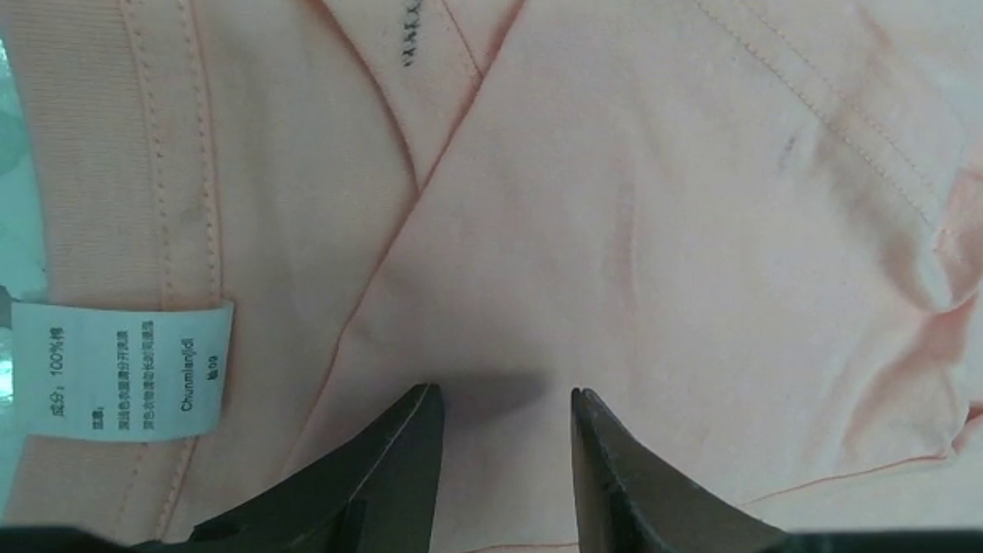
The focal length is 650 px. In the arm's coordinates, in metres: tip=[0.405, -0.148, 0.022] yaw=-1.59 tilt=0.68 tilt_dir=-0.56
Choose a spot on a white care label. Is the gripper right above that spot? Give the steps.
White care label: pixel (101, 375)
Where the gripper would land: (487, 382)
Gap right in the image: about -0.079 m
Gap up in the image: about 0.014 m
Image right, in the arm's axes = (cos(yaw), sin(yaw)) = (cos(-1.59), sin(-1.59)) = (-0.019, -1.000)
Image up, in the arm's axes = (-sin(yaw), cos(yaw)) = (1.000, -0.019)
Move = gap right * image right + gap up * image up = -0.079 * (-0.019, -1.000) + 0.014 * (1.000, -0.019) = (0.016, 0.079) m
Goal = tip + move = (0.405, -0.148) + (0.016, 0.079) = (0.421, -0.069) m
Length of the move = sqrt(0.016^2 + 0.079^2) = 0.081 m
Lined up (within 0.02 m)? 0.081 >= 0.02, so no
